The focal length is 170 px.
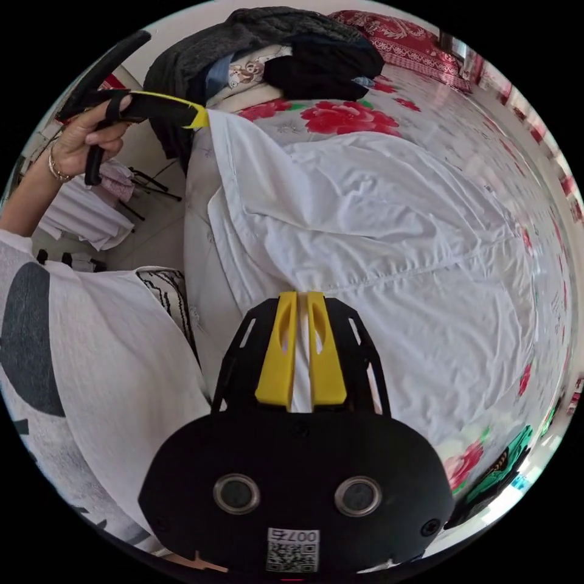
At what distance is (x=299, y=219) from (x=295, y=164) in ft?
0.300

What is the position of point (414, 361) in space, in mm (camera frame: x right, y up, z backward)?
(140, -70, -156)

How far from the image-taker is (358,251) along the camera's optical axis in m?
0.174

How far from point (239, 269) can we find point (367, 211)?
16.7 cm

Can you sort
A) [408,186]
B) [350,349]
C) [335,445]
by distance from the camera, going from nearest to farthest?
[335,445] < [350,349] < [408,186]

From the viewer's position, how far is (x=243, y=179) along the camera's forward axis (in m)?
0.208

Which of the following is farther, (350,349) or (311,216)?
(311,216)

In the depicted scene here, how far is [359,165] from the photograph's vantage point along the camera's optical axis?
18.1 centimetres

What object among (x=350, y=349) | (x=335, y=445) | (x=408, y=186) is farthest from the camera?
(x=408, y=186)

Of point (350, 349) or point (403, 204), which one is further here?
point (403, 204)

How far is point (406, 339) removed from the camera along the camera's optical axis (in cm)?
16.0

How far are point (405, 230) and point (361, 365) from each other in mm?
175

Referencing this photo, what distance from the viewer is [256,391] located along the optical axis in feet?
0.201

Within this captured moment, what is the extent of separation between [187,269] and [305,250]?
16.8cm

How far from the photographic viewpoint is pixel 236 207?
0.204 meters

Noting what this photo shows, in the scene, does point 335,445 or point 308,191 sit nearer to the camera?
point 335,445

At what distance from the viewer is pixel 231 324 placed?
0.191 meters

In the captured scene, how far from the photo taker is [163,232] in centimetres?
138.9

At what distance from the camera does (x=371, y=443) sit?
1.50 inches

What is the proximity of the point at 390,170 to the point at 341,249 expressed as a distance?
0.481 ft

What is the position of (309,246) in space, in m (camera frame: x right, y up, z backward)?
(0.021, 0.058, -0.184)

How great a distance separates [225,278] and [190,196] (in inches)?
7.06

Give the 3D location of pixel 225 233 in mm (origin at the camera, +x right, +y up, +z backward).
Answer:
(-84, 84, -203)
